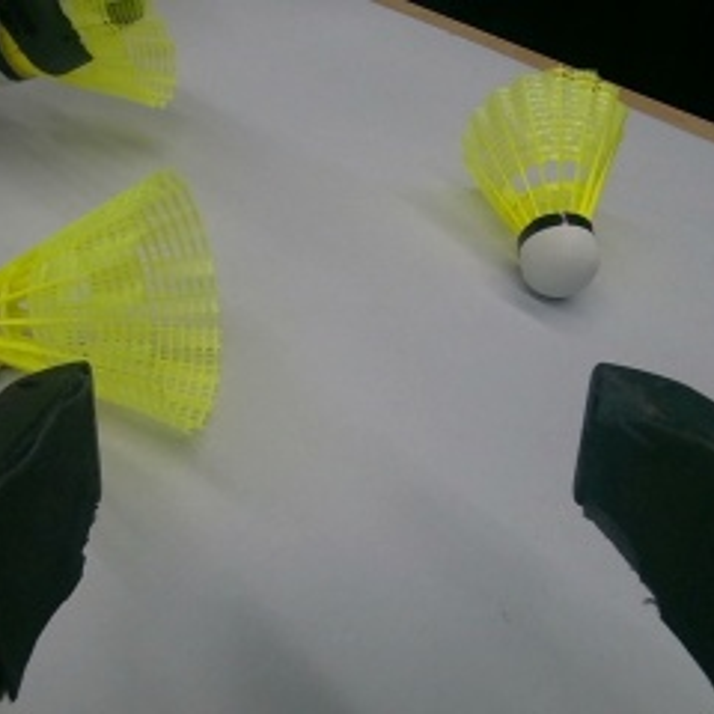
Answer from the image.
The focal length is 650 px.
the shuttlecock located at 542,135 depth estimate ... 23.9 centimetres
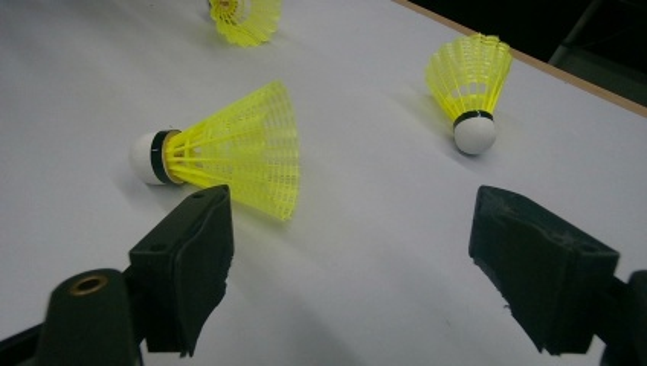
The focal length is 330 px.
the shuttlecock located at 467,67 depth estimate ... 23.5 centimetres
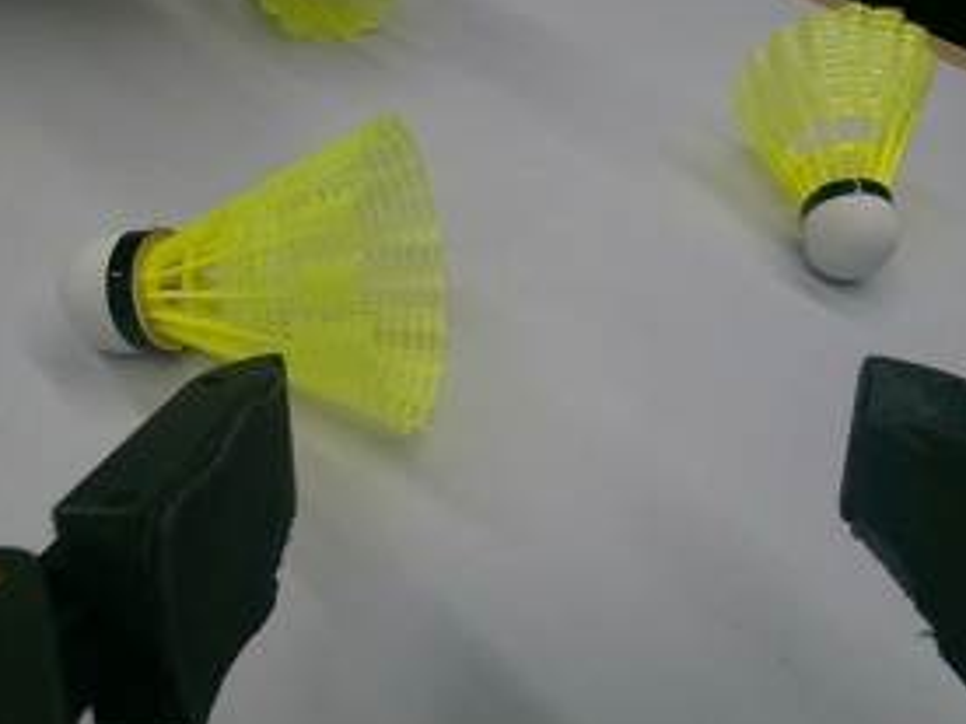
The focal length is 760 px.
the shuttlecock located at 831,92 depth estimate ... 23.5 centimetres
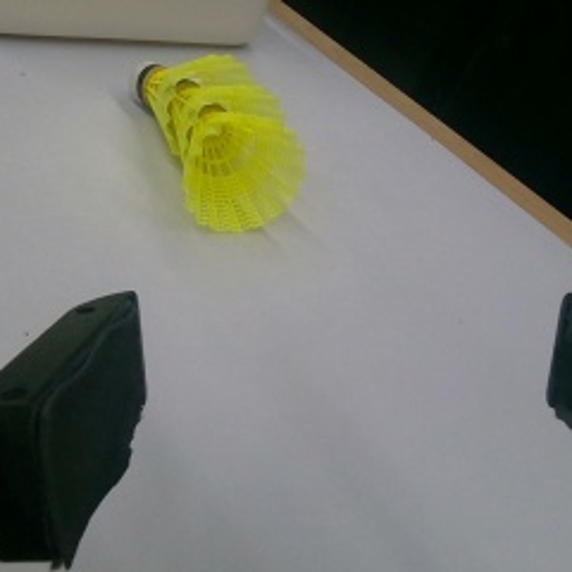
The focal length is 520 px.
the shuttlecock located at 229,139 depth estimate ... 27.0 centimetres
